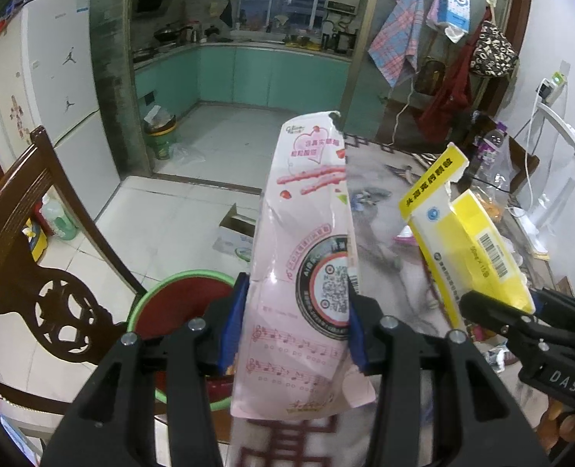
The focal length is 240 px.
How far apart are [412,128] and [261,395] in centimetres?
127.3

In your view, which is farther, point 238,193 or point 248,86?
point 248,86

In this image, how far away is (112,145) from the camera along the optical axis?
1.30 m

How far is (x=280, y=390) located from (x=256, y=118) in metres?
2.48

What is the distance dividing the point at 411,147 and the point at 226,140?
1471 millimetres

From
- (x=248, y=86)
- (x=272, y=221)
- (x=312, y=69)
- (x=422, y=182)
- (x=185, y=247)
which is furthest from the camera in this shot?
(x=248, y=86)

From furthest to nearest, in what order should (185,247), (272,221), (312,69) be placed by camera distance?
(312,69), (185,247), (272,221)

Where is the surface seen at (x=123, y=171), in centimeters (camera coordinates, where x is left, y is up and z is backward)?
(127.2, 45.4, -146.9)

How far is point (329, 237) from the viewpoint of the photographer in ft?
0.35

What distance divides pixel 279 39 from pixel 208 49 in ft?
2.68

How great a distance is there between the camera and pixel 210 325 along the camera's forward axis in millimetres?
81

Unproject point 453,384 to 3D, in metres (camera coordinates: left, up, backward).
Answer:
(-0.047, -0.045, -0.046)

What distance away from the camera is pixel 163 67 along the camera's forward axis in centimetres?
142.2

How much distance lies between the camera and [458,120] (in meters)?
0.88

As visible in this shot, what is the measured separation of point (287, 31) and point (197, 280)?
9.396 ft

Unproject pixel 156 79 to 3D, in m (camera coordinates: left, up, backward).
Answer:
(1.074, 1.218, -1.405)

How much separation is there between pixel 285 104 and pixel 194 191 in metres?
1.53

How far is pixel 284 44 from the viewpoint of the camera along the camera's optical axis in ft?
6.45

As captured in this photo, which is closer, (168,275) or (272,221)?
(272,221)

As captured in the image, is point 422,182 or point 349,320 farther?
point 422,182

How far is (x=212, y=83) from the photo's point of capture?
7.135 feet

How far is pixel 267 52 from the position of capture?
1.86 meters

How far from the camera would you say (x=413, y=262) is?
0.38m
